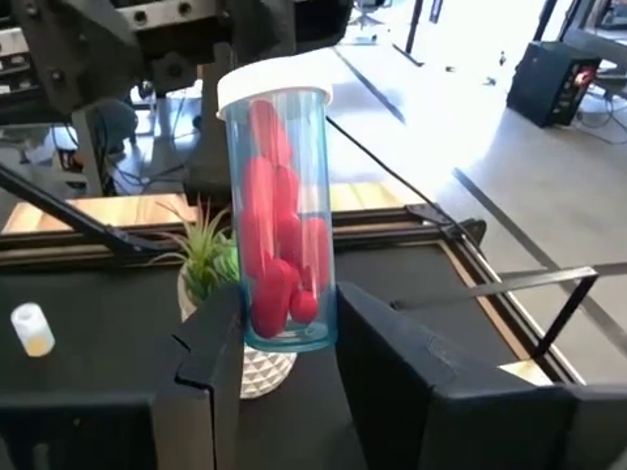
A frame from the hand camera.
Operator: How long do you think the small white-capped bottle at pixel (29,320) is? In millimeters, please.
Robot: About 67 mm.
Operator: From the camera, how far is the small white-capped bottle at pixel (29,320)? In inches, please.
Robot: The depth is 19.0 in.
